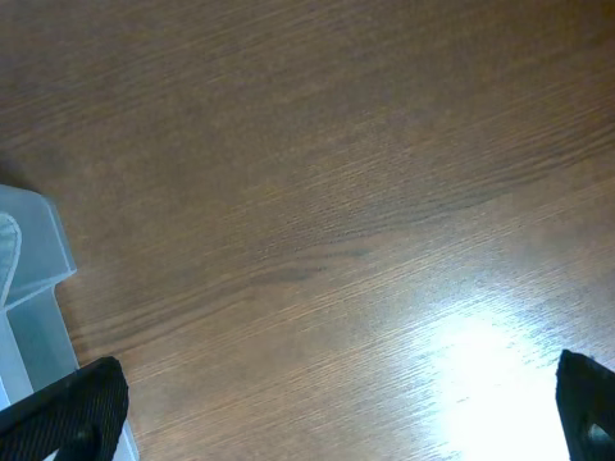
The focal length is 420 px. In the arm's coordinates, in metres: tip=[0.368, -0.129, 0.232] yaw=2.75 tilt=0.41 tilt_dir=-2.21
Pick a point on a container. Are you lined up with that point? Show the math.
Container: pixel (13, 345)
Going straight down, the gripper lands at: (294, 262)
Gap right in the image ≈ -0.146 m
Gap up in the image ≈ -0.029 m
Image right, in the arm's axes = (cos(yaw), sin(yaw)) = (cos(2.75), sin(2.75)) = (-0.924, 0.382)
Image up, in the arm's axes = (-sin(yaw), cos(yaw)) = (-0.382, -0.924)
Move = gap right * image right + gap up * image up = -0.146 * (-0.924, 0.382) + (-0.029) * (-0.382, -0.924) = (0.146, -0.029) m
New position = tip + move = (0.368, -0.129) + (0.146, -0.029) = (0.514, -0.158) m
Distance to move = sqrt(0.146^2 + (-0.029)^2) = 0.149 m
Lined up (within 0.02 m)? 0.149 >= 0.02, so no
